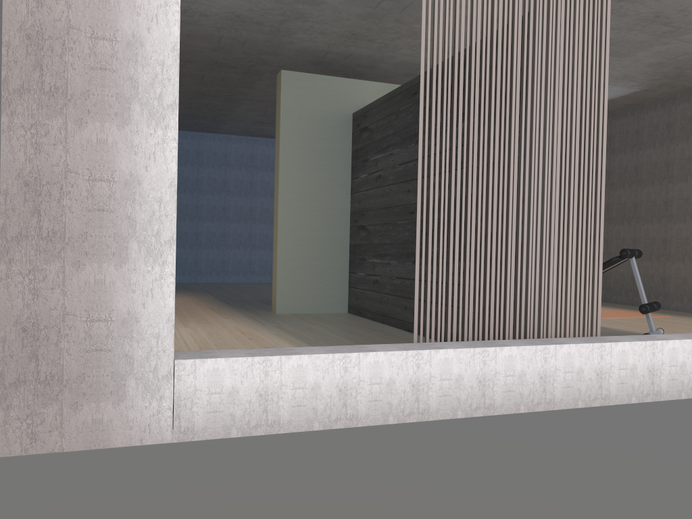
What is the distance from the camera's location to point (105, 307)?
2145 millimetres

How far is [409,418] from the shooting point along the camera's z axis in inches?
102

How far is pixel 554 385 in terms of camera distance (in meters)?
2.84

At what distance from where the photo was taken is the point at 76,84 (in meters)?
2.09

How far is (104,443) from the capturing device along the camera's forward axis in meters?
2.16

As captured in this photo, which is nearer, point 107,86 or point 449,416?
point 107,86

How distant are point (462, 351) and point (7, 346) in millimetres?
1788

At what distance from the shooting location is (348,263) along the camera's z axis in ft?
21.2

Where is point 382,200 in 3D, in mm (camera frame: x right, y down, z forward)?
(341, -557, 5646)

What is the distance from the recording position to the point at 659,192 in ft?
25.7

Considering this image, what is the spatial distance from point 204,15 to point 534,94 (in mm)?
3555

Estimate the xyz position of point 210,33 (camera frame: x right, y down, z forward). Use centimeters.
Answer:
(-132, -221, 586)

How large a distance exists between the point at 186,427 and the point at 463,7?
2251 mm

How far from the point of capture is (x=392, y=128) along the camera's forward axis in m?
5.46

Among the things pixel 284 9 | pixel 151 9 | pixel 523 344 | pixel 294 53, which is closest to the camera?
pixel 151 9

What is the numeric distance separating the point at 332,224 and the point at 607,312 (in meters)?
3.52

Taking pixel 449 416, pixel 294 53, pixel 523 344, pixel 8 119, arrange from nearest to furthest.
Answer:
pixel 8 119
pixel 449 416
pixel 523 344
pixel 294 53

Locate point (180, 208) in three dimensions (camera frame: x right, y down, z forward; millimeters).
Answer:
(-3013, -930, 10929)

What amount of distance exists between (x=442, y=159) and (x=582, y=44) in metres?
1.07

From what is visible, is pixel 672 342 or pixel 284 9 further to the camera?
pixel 284 9

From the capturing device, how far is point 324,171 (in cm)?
634

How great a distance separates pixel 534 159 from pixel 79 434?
2.39 m
